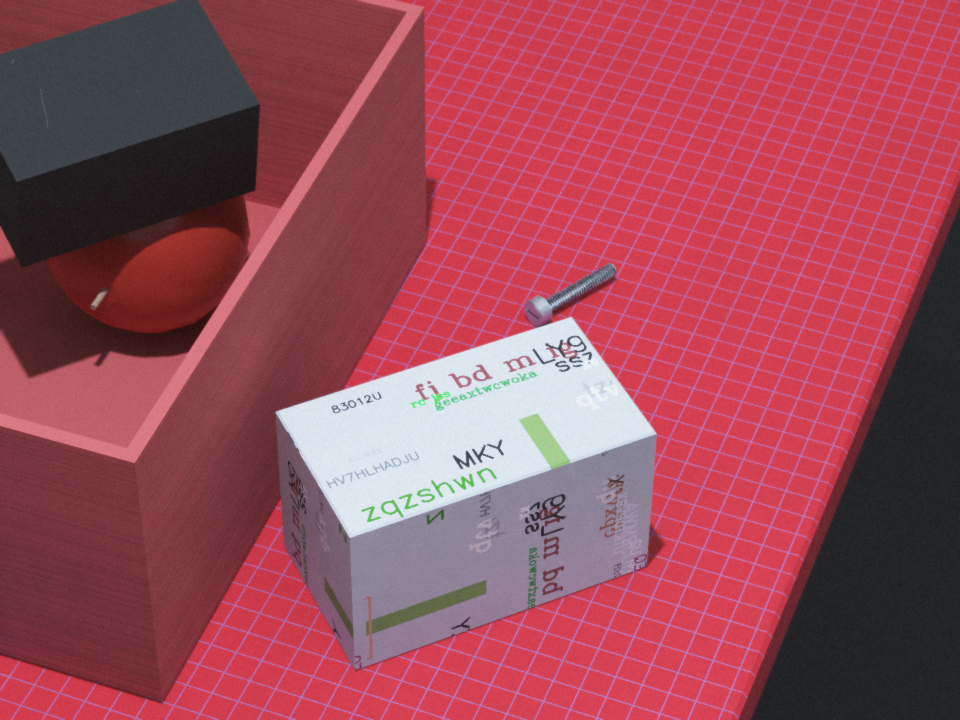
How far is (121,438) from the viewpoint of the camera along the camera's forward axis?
1030mm

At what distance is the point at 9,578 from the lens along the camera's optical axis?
92.5cm

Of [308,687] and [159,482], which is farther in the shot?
[308,687]

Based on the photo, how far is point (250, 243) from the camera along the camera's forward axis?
111.2 centimetres

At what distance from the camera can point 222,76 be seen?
3.238 ft

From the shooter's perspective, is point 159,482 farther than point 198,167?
No

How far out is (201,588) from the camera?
952mm

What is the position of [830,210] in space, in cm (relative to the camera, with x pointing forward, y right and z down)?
(113.8, 14.8, -6.3)

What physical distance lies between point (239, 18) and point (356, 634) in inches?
10.55

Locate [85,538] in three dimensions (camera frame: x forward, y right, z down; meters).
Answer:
(0.895, -0.131, 0.059)

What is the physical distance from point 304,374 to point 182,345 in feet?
0.27

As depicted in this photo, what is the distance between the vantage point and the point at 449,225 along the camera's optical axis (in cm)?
112.9

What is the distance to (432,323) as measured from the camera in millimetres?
1085

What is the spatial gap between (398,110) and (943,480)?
1.27 meters

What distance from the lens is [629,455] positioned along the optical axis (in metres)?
0.94

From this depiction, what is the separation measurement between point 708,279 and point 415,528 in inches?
9.40

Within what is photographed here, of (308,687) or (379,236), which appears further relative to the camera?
(379,236)
